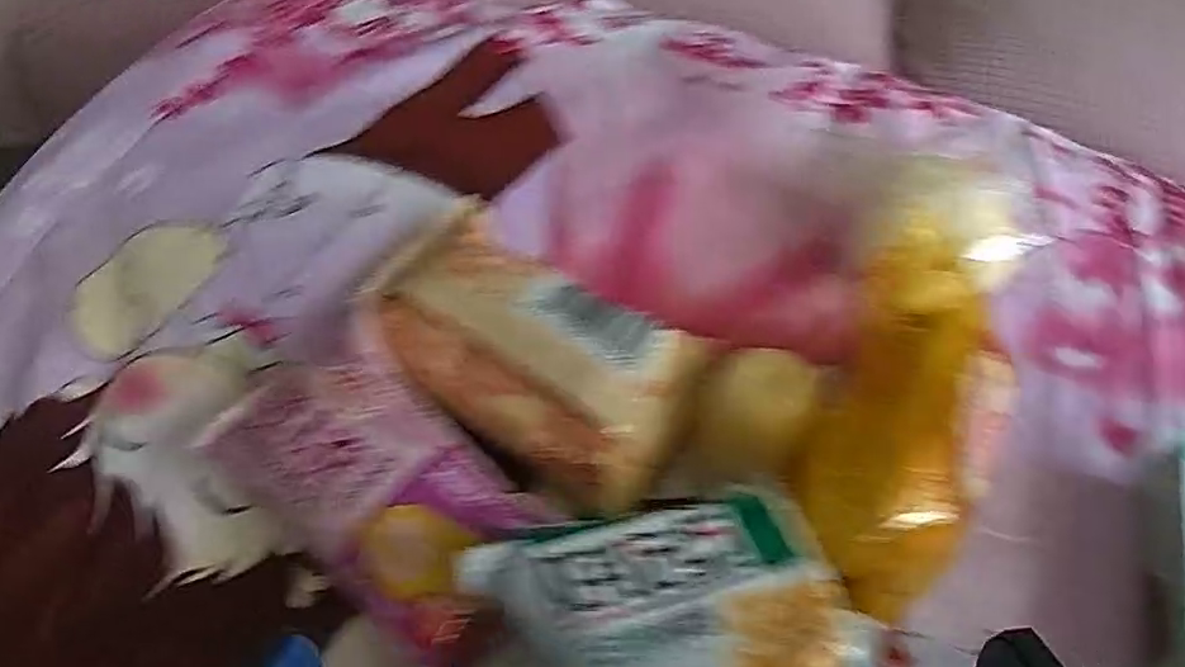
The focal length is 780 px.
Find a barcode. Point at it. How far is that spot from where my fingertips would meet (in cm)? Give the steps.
Where the fingertips would meet: pixel (641, 616), depth ≈ 13.1 cm
Barcode: pixel (615, 334), depth ≈ 21.0 cm
Forward = object depth − fingertip depth = 21.0 − 13.1 = 7.9 cm
Right of the fingertips ≈ -0.7 cm
Down from the fingertips ≈ -5.6 cm
Total distance = √(forward² + right² + down²) = √(7.9² + (-0.7)² + (-5.6)²) = 9.7 cm
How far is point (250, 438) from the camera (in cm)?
18.9
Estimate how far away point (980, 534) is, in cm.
21.6
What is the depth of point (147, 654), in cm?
17.8
